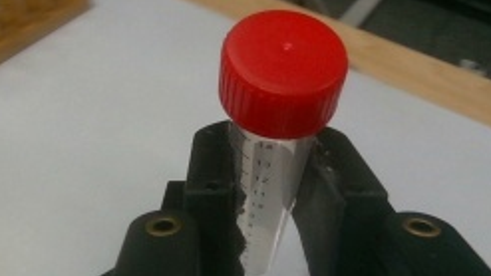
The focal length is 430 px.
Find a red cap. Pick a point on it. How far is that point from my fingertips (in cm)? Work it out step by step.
Where the fingertips would meet: at (258, 161), depth ~ 11.2 cm
Red cap: at (285, 56), depth ~ 6.0 cm
Forward = object depth - fingertip depth = 6.0 - 11.2 = -5.2 cm
Right of the fingertips ~ 0.0 cm
Down from the fingertips ~ -1.8 cm
Distance = sqrt(forward**2 + right**2 + down**2) = sqrt((-5.2)**2 + 0.0**2 + (-1.8)**2) = 5.5 cm
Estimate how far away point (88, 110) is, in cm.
34.3
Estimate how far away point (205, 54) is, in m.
0.400
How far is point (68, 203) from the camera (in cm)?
28.6
